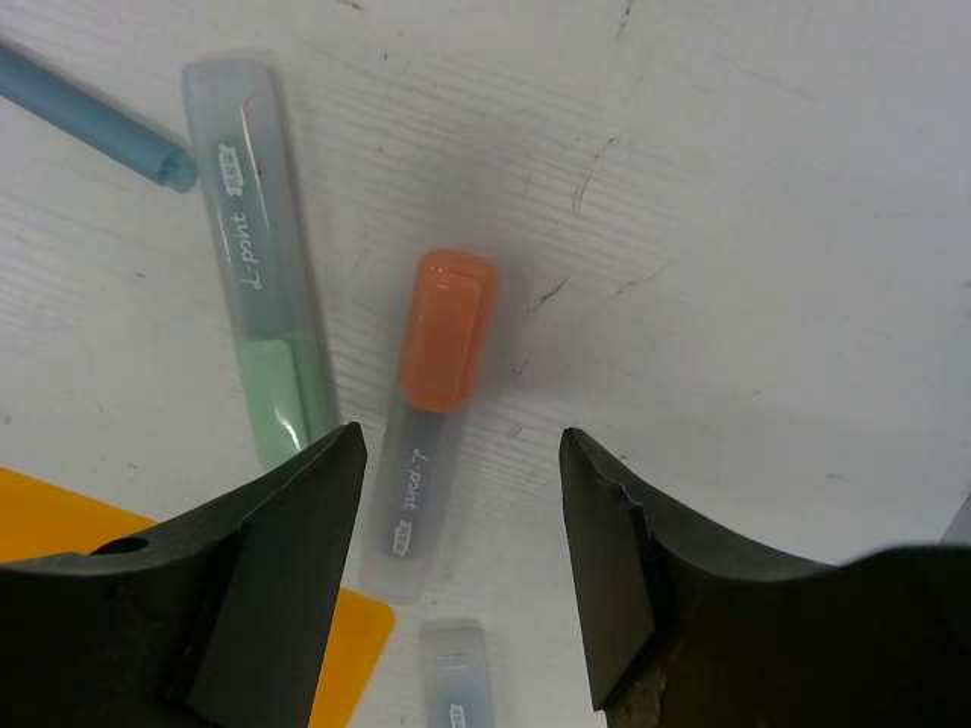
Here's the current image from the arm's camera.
After rotating the image 180 degrees, would the orange folder be shown lower than the green highlighter seen at (231, 99)?
No.

Sweeping your gaze from the left side of the picture, which of the orange folder or the orange highlighter seen at (457, 284) would you notice earlier?
The orange folder.

Would a hand coming straight in from the right edge of the frame pass the orange folder's horizontal position before reaching the green highlighter seen at (231, 99)'s?
No.

Sweeping sideways from the photo's centre, which direction gets you to the edge without ever passing the green highlighter seen at (231, 99), right or left?
Right.

